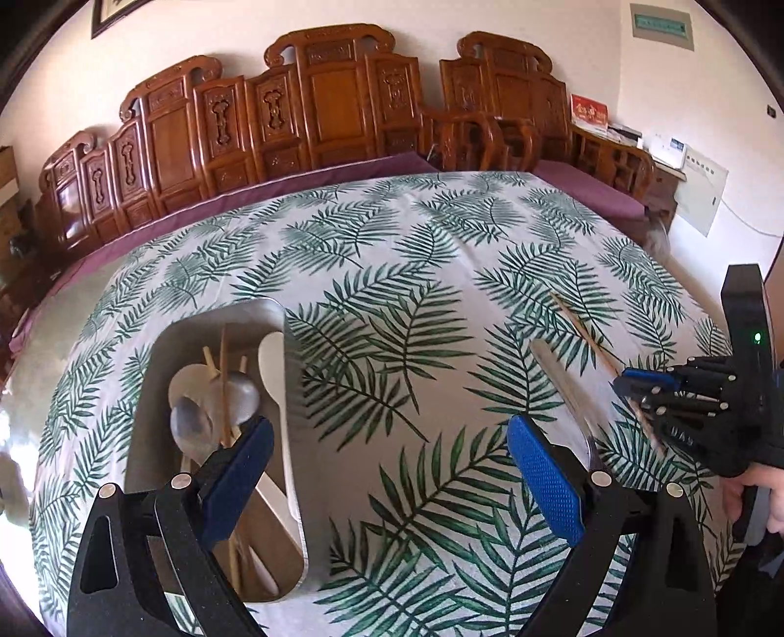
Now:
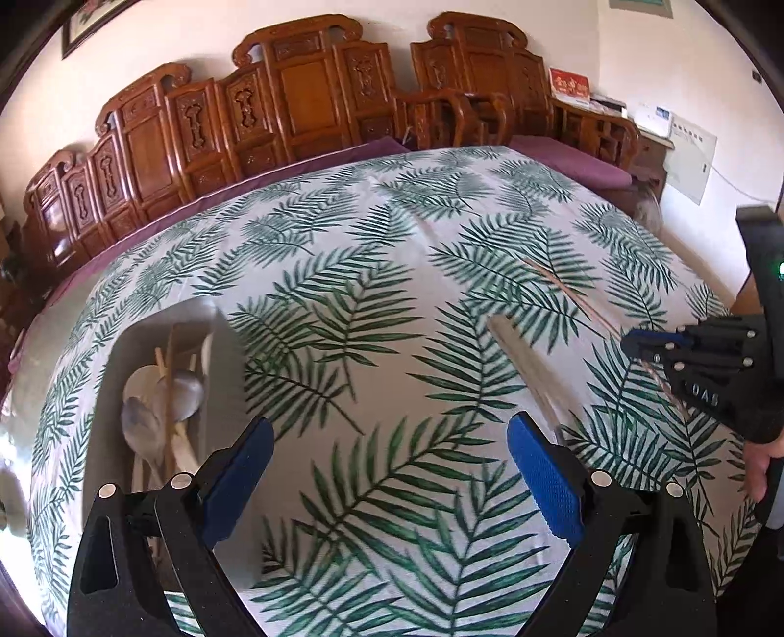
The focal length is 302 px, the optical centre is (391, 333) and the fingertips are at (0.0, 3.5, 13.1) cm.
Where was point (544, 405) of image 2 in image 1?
[579, 419]
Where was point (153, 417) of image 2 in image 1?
[206, 418]
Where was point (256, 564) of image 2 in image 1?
[324, 566]
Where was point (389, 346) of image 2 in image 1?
[446, 362]
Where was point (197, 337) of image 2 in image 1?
[249, 339]
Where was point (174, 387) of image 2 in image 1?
[228, 388]
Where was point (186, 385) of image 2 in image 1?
[238, 387]
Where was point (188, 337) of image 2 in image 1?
[239, 339]
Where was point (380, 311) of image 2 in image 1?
[435, 329]
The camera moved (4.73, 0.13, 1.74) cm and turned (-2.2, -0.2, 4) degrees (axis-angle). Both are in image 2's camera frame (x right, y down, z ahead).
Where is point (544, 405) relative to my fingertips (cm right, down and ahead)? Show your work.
Match in image 1: (579, 419)
Lens distortion: too large to triangulate
Estimated depth ~ 17.7 cm
Right of the camera ~ 10.1 cm
Down from the camera ~ 4.7 cm
Offset = (right, down, depth) - fingertips = (10.1, 4.7, 17.7) - (0.0, 3.5, 13.1) = (10.1, 1.2, 4.6) cm
Would closing now pinch that exact spot? no
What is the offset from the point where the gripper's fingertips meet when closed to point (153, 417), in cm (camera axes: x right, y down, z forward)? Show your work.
Match in image 1: (206, 418)
Lens distortion: too large to triangulate
Estimated depth ~ 16.4 cm
Right of the camera ~ -17.6 cm
Down from the camera ~ 6.1 cm
Offset = (right, down, depth) - fingertips = (-17.6, 6.1, 16.4) - (0.0, 3.5, 13.1) = (-17.6, 2.6, 3.3) cm
Would closing now pinch that exact spot? no
